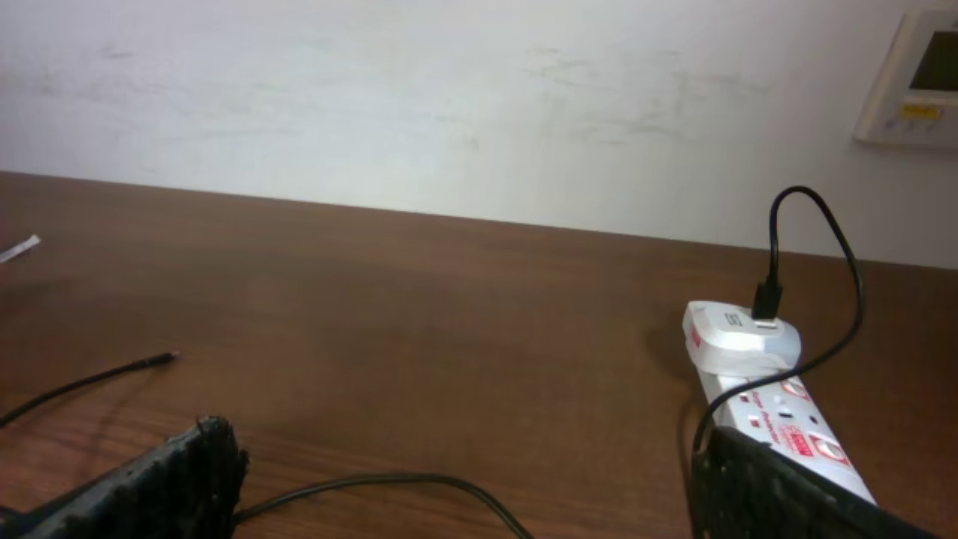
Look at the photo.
[request] Is the white adapter seen at 743,333 within a radius of 20 centimetres around the gripper fingertips? Write 1 for yes and 0 for no.
[reply] 0
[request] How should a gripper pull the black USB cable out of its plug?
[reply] Grip the connector, not the cord.
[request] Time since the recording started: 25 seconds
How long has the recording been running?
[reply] The recording has been running for 25 seconds.
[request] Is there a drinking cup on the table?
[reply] No, there isn't.
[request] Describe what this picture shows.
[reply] A brown wood-grain table against a pale wall holds a white power strip with a plug adapter and black cable, along with other dark cables, while dark gripper fingers show at the bottom edge.
